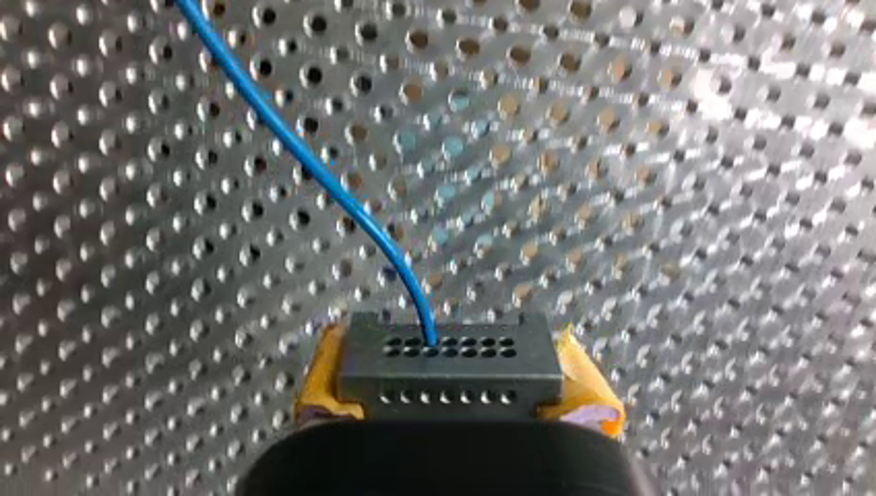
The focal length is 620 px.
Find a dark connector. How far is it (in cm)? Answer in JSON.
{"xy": [451, 358], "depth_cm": 11.6}
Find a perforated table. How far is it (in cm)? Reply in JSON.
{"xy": [705, 207], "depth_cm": 26.2}
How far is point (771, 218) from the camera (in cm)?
26.2
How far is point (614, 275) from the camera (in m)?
0.271
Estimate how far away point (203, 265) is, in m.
0.274
